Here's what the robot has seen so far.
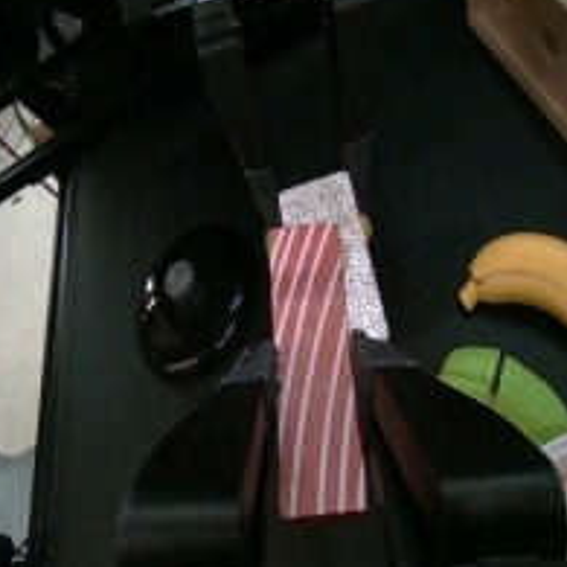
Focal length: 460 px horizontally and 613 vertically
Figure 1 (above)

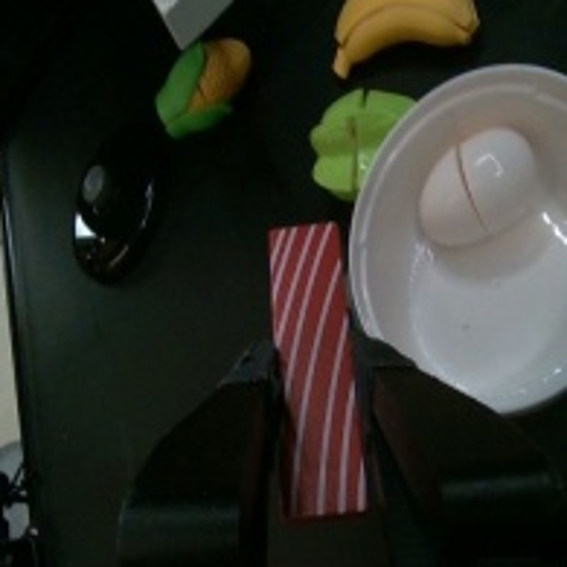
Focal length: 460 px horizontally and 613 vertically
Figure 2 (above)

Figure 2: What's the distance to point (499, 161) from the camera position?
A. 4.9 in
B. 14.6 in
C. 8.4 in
C
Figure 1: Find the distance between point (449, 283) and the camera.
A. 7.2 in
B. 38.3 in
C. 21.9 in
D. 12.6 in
D
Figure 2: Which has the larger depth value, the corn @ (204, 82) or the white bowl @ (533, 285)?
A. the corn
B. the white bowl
A
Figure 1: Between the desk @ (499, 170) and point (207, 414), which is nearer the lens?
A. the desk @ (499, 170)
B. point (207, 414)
B
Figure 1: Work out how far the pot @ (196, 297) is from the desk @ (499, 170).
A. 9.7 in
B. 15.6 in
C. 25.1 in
A
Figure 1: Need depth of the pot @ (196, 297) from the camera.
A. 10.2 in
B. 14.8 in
B
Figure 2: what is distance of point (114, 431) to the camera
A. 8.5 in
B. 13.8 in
B
